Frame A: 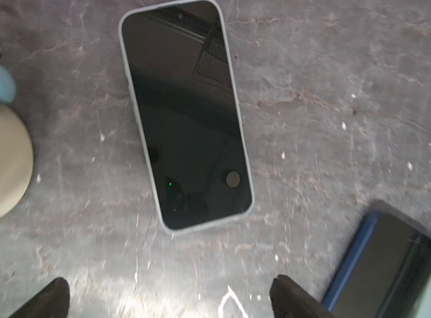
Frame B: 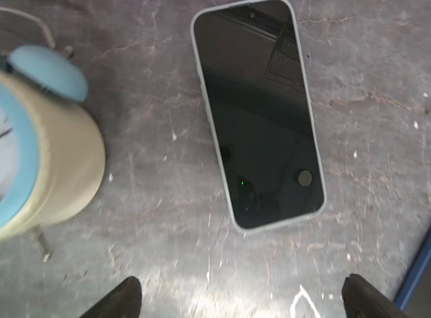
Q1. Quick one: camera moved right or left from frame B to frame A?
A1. right

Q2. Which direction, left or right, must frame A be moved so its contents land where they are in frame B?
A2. right

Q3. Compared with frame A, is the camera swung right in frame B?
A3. no

